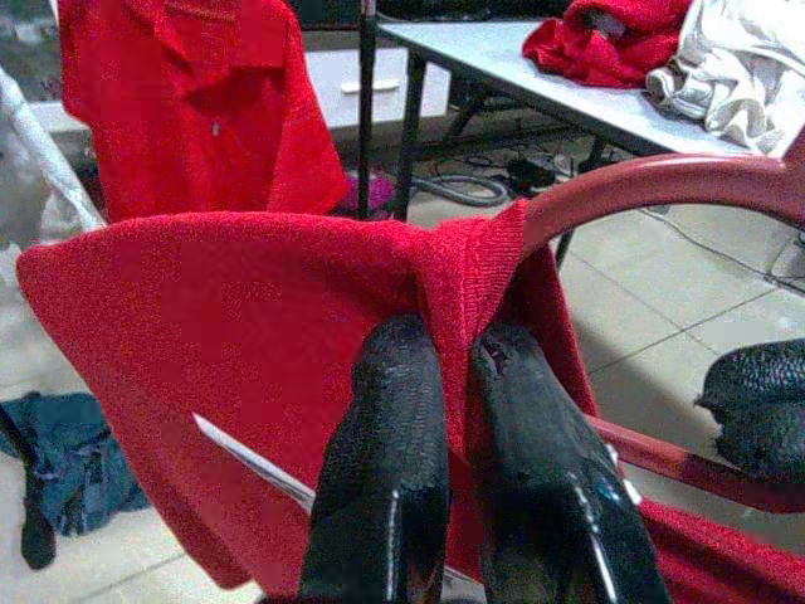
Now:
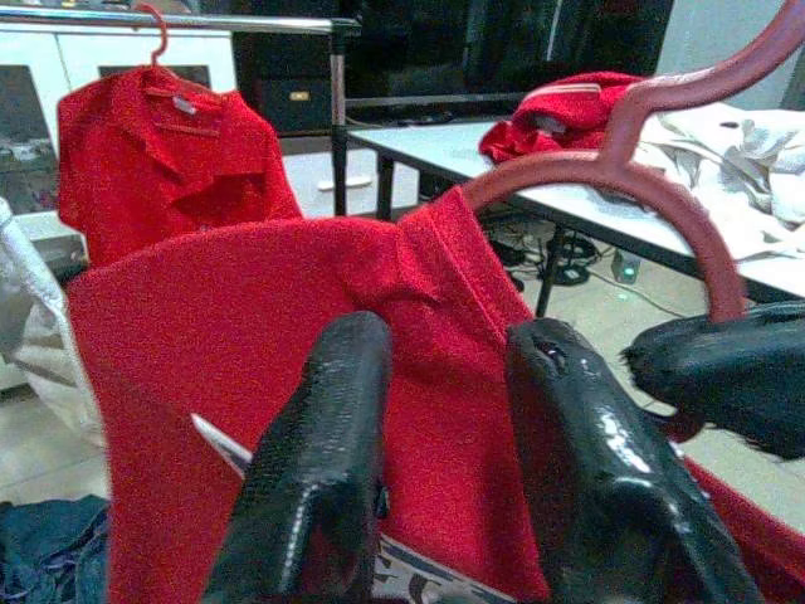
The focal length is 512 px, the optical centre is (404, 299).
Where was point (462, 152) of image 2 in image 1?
[502, 54]
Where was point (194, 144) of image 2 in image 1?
[207, 29]
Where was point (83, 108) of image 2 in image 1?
out of view
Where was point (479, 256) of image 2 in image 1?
moved
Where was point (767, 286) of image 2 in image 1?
out of view
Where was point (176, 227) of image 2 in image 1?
[187, 123]
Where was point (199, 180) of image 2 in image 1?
[213, 72]
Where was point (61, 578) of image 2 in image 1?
[89, 464]
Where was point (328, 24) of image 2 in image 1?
out of view
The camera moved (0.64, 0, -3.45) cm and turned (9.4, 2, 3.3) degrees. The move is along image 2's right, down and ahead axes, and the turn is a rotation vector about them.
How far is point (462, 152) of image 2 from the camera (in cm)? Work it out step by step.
Same point in image 1: (502, 54)
Lens distortion: small
Corrected for the turn = (502, 54) rotated by (-9.4, -2, -3.3) degrees = (467, 147)
Shift in x = 467 - 462 = 5 px, too small to triangulate
Depth ≈ 88.3 cm
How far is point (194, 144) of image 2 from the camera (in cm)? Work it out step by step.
Same point in image 1: (207, 29)
Lens distortion: small
Corrected for the turn = (207, 29) rotated by (-9.4, -2, -3.3) degrees = (188, 137)
Shift in y = 137 - 144 = -7 px, too small to triangulate
Depth ≈ 73.6 cm
